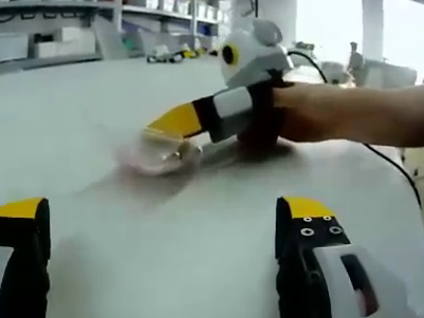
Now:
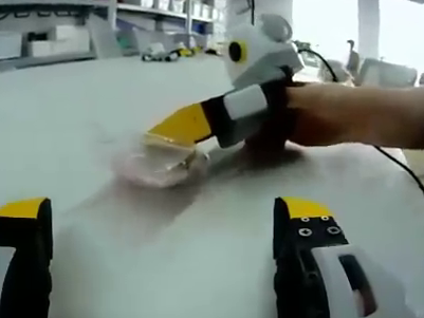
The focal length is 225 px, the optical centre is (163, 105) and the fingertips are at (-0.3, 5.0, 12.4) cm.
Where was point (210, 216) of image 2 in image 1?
[206, 203]
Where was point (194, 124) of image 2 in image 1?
[186, 120]
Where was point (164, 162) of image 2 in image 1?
[160, 152]
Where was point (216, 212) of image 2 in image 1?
[211, 201]
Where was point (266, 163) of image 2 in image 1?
[257, 156]
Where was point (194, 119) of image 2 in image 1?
[186, 116]
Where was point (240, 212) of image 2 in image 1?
[234, 201]
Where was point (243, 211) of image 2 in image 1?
[237, 201]
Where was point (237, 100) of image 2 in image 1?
[225, 100]
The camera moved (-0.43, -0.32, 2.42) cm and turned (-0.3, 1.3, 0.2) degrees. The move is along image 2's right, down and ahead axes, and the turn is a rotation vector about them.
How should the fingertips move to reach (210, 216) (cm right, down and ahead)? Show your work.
Same point in image 1: (206, 203)
Lens distortion: too large to triangulate
Depth ≈ 15.8 cm
Right of the camera ≈ 3.7 cm
Down from the camera ≈ 8.7 cm
From the fingertips = (right, down, depth) - fingertips = (3.7, 8.7, 15.8) - (-0.3, 5.0, 12.4) = (4.0, 3.7, 3.4) cm
Between the fingers? no
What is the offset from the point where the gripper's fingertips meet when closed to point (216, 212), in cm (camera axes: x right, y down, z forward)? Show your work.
Same point in image 1: (211, 201)
Lens distortion: too large to triangulate
Depth ≈ 16.1 cm
Right of the camera ≈ 4.2 cm
Down from the camera ≈ 8.6 cm
From the fingertips = (right, down, depth) - fingertips = (4.2, 8.6, 16.1) - (-0.3, 5.0, 12.4) = (4.5, 3.6, 3.7) cm
Between the fingers? no
